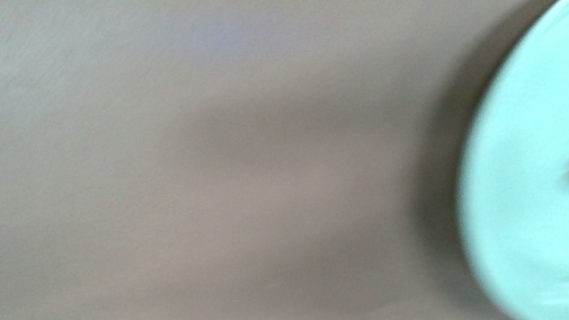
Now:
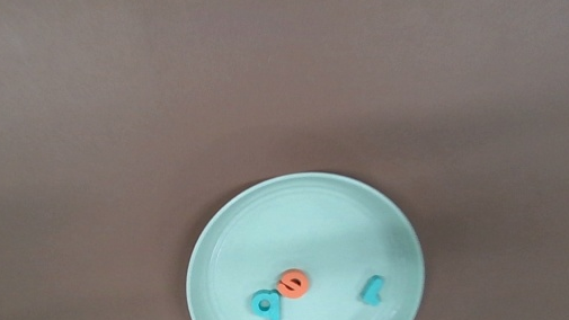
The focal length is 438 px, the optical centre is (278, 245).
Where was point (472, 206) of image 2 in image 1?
out of view
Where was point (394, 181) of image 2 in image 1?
out of view
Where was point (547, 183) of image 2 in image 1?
out of view
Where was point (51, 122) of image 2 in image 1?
out of view
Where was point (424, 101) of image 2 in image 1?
out of view
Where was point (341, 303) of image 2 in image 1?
out of view
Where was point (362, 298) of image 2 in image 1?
out of view
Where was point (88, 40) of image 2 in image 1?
out of view
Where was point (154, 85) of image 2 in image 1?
out of view
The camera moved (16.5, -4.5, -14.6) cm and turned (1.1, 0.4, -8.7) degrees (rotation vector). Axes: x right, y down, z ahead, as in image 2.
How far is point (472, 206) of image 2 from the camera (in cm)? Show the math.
Match in image 1: out of view, so can't triangulate
Depth by eye ≈ 37.4 cm
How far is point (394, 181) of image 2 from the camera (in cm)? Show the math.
Match in image 1: out of view, so can't triangulate
Depth by eye ≈ 36.1 cm
